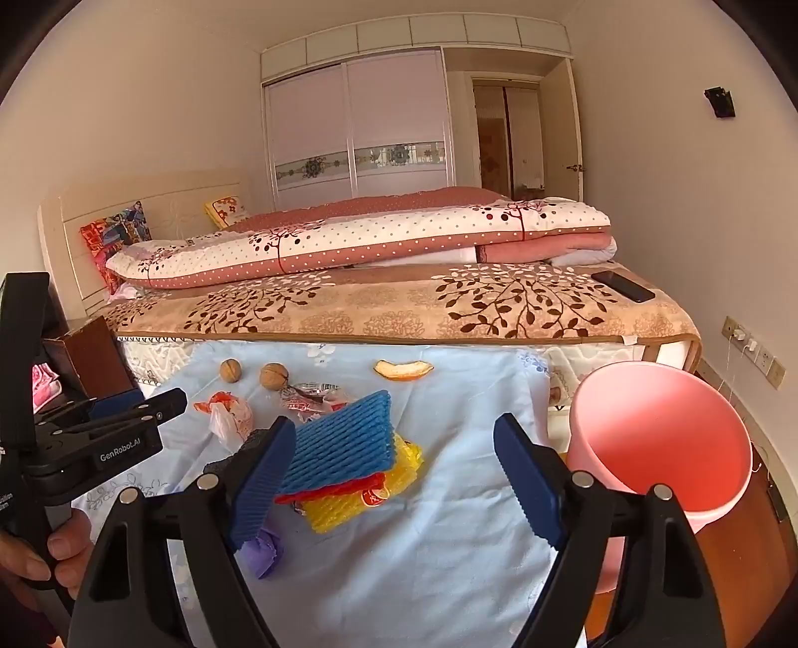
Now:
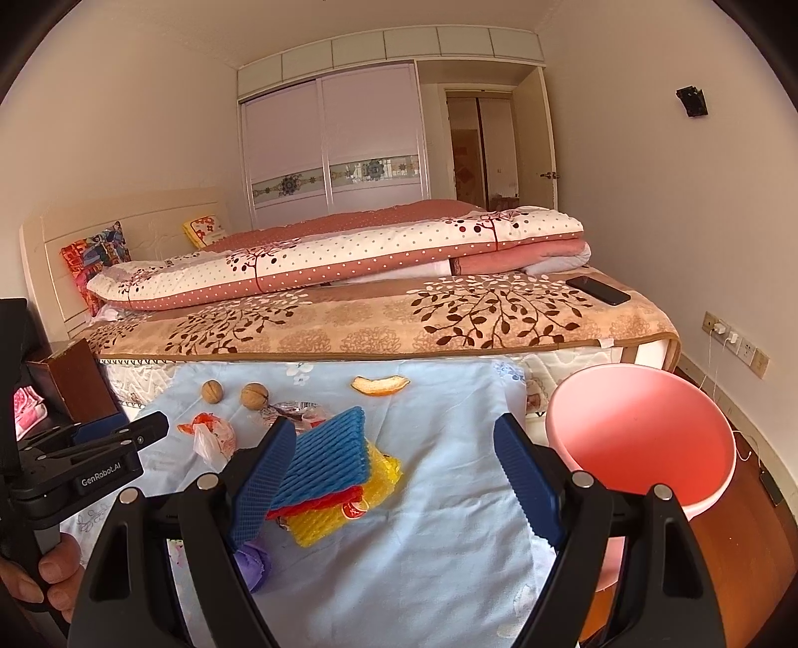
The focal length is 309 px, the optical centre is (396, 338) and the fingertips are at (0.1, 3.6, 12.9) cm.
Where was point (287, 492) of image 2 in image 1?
[306, 476]
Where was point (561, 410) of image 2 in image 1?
[585, 405]
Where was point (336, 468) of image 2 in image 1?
[360, 453]
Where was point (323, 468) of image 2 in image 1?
[345, 453]
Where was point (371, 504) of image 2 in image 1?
[392, 492]
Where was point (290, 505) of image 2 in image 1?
[308, 490]
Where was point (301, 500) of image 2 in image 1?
[321, 485]
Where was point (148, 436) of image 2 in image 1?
[167, 412]
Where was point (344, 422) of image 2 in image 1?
[369, 406]
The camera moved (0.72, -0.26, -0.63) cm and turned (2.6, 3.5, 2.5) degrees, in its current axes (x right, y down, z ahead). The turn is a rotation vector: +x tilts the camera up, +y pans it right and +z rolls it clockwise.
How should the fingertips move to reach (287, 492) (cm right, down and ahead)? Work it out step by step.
Match in image 1: (306, 476)
Lens distortion: too large to triangulate
Depth ≈ 16.3 cm
Right of the camera ≈ -6.6 cm
Down from the camera ≈ 9.4 cm
From the fingertips = (right, down, depth) - fingertips = (-6.6, 9.4, 16.3) - (0.1, 3.6, 12.9) = (-6.7, 5.8, 3.4) cm
Between the fingers? no
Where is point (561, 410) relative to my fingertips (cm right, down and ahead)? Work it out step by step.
Match in image 1: (585, 405)
Lens distortion: too large to triangulate
Depth ≈ 27.9 cm
Right of the camera ≈ 17.1 cm
Down from the camera ≈ 7.4 cm
From the fingertips = (right, down, depth) - fingertips = (17.1, 7.4, 27.9) - (0.1, 3.6, 12.9) = (17.0, 3.8, 15.0) cm
Between the fingers? no
